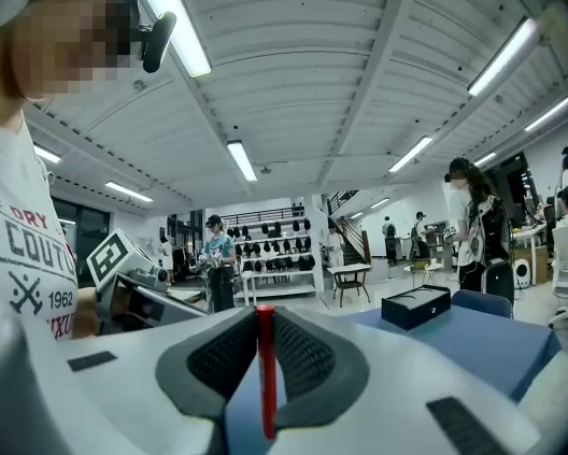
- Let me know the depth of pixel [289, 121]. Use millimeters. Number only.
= 2039
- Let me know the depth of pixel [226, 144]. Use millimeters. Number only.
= 2131
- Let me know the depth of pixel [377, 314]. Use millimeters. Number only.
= 569
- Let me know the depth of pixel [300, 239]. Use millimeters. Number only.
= 3596
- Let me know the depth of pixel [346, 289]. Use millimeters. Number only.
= 3625
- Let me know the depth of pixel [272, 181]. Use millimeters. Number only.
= 3803
